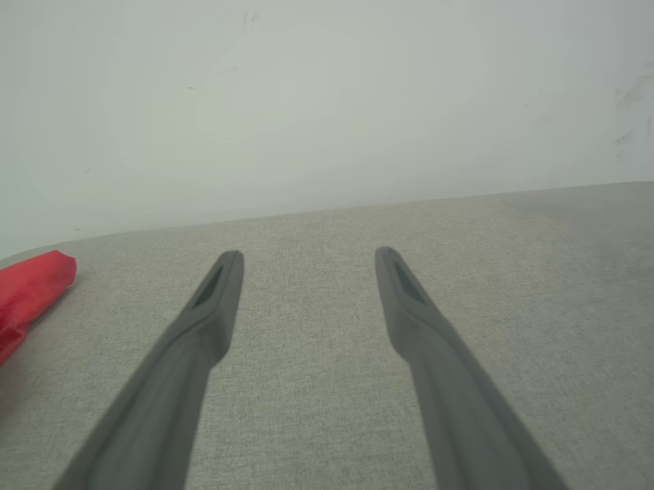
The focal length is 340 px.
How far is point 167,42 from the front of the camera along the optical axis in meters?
0.488

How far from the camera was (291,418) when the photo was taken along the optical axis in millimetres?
207

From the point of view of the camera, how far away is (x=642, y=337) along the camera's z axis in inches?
9.56

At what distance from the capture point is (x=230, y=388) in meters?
0.225

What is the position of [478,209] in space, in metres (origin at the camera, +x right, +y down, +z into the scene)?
(0.198, -0.046, 0.436)

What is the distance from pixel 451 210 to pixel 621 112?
0.539m

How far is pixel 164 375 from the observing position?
0.213 feet

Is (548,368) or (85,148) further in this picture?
(85,148)

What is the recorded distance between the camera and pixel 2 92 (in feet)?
1.595

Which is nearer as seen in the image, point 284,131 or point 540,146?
point 284,131

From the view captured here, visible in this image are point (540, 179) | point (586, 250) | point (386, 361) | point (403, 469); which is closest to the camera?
point (403, 469)

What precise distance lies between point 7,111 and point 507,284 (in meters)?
0.746

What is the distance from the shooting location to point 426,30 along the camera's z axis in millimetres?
530

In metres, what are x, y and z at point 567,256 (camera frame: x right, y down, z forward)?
(0.241, 0.011, 0.331)

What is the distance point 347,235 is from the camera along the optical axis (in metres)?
0.392

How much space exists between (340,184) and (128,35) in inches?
16.26

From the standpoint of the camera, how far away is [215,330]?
0.263 feet

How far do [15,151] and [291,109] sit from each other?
47.1cm

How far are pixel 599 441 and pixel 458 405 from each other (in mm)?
204

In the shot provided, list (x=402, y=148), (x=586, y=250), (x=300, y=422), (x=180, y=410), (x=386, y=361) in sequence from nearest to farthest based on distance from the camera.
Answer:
1. (x=180, y=410)
2. (x=300, y=422)
3. (x=386, y=361)
4. (x=586, y=250)
5. (x=402, y=148)

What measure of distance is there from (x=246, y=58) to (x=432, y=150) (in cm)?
36.8

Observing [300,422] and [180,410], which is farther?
[300,422]

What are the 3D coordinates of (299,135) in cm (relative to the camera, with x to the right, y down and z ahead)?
(-5.0, -19.5, 58.6)
